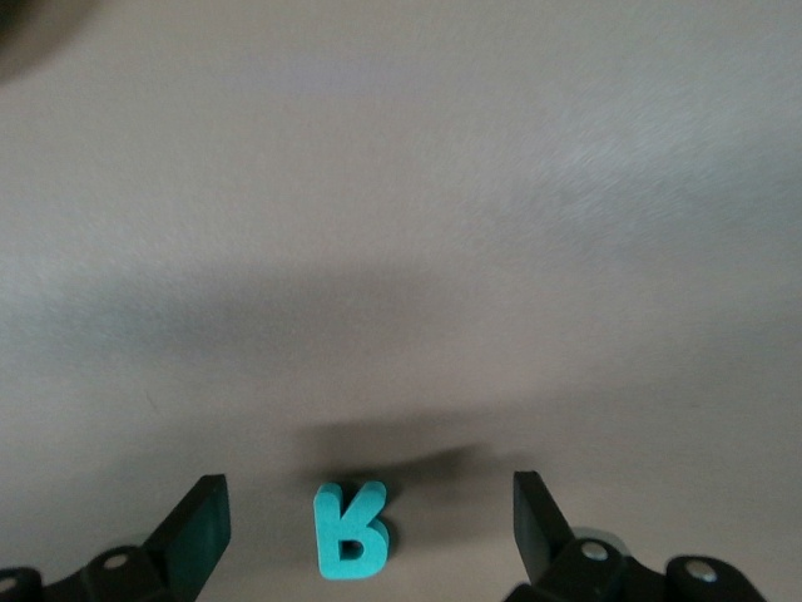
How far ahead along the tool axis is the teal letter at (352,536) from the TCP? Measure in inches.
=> Around 0.2 in
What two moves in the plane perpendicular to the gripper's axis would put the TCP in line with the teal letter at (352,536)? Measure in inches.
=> 0.3 in left, 1.0 in down
